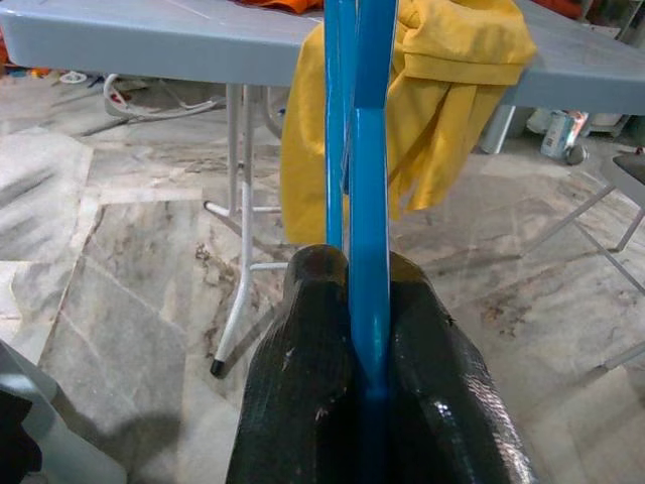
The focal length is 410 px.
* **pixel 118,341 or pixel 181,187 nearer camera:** Pixel 118,341.
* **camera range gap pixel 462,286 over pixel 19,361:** 446mm.
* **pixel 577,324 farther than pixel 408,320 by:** 1078mm.
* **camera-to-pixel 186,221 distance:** 1223mm.
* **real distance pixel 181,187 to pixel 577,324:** 1266mm.
